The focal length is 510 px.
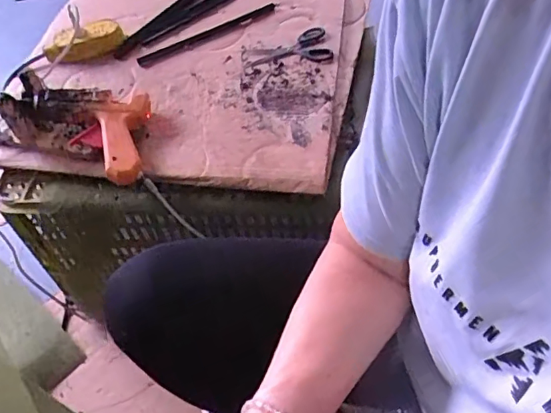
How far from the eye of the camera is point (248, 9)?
0.910 metres

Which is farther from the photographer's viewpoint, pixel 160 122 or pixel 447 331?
pixel 160 122

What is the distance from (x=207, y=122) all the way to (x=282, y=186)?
0.173 m

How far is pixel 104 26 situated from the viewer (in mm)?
873

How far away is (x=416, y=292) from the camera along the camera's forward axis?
14.15 inches

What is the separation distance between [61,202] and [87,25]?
333mm

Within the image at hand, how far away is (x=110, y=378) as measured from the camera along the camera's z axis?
0.870m

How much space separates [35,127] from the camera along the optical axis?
28.96 inches

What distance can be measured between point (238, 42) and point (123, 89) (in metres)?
0.214

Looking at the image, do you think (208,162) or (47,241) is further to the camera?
(47,241)

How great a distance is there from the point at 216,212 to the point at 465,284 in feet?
1.471

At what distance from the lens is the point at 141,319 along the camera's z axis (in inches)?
19.19

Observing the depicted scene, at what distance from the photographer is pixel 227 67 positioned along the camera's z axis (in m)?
0.826

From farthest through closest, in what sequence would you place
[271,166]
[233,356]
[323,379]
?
1. [271,166]
2. [233,356]
3. [323,379]

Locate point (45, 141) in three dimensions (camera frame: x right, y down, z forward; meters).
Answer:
(-0.341, -0.097, 0.750)

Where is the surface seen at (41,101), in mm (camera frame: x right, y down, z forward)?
(-335, -150, 723)

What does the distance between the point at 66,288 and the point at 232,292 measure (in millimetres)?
479

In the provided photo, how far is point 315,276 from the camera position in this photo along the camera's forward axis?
0.415m

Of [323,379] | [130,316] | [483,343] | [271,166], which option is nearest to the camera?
[483,343]

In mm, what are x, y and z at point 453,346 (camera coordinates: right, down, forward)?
(119, 94, 338)

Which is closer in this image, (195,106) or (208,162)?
(208,162)

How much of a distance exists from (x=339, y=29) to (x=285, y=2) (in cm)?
13.8

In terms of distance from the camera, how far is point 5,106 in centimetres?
70.4
